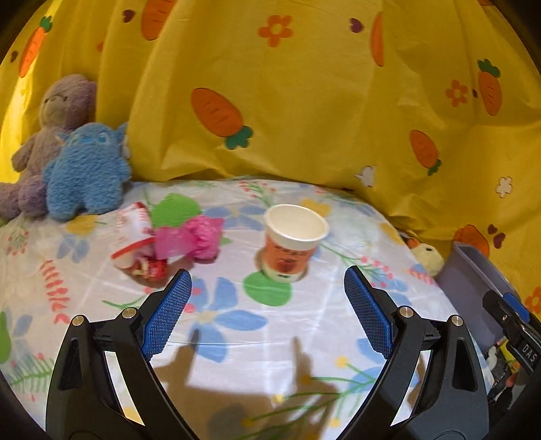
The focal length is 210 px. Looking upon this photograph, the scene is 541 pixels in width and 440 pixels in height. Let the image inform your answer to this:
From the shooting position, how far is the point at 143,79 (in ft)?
0.793

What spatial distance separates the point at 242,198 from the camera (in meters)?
0.394

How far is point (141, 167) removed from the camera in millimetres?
338

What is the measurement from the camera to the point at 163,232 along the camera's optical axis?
0.193m

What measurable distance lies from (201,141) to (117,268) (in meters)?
0.311

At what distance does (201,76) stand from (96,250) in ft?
1.193

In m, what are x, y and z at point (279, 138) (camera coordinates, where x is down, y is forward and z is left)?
(-0.162, 0.409, -0.025)

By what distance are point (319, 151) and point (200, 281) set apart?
1.084ft

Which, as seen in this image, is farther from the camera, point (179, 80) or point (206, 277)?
point (179, 80)

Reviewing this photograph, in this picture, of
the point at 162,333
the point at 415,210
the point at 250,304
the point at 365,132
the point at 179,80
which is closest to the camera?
the point at 162,333

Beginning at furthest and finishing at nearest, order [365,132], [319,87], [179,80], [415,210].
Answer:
[415,210], [365,132], [319,87], [179,80]

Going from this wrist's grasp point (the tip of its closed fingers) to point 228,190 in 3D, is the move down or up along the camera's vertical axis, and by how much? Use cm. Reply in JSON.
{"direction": "up", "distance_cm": 8.6}

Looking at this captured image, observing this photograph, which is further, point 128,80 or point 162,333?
point 128,80

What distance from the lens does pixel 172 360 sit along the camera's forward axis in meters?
0.137

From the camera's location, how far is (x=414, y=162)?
46.6cm

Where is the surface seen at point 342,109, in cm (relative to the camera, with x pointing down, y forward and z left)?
(-19.7, 32.6, -13.8)

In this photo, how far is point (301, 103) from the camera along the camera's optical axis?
13.71 inches

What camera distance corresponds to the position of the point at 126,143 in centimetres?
31.4

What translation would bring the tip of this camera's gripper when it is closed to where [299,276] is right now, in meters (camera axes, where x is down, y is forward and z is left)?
(0.042, 0.124, -0.040)

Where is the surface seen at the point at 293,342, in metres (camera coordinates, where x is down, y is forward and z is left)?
(0.127, 0.178, -0.026)

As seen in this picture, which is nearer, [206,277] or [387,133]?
[206,277]

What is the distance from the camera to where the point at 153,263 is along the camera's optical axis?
7.69 inches

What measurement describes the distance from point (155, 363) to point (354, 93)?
470 millimetres

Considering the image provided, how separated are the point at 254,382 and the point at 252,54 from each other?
1.675 ft

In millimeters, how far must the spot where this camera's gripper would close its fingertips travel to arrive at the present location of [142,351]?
92

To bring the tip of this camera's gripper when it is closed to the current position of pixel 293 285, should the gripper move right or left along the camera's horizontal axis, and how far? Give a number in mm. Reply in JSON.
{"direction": "right", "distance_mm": 33}

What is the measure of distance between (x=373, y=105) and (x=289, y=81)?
0.543ft
